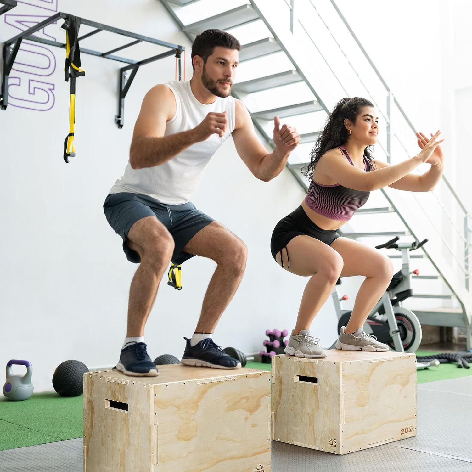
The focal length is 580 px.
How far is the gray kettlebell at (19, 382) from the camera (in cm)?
330.9
